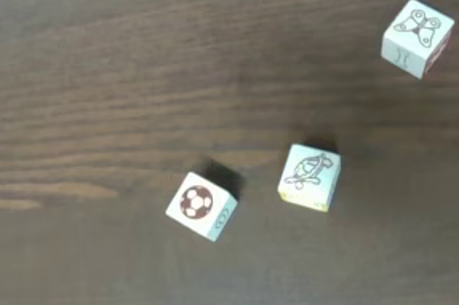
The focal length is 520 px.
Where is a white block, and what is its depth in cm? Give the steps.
Position in the image: (202, 206)
Edge pixels: (178, 192), (227, 221)
Size in pixels = sqrt((227 - 178)**2 + (221 - 192)**2) = 57 px
True size ~ 3.6 cm
Depth = focal length * true size / size in pixels = 520 * 3.6 / 57 = 32.8 cm
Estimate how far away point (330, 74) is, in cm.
34.7
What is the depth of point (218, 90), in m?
0.364
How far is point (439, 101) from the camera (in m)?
0.326
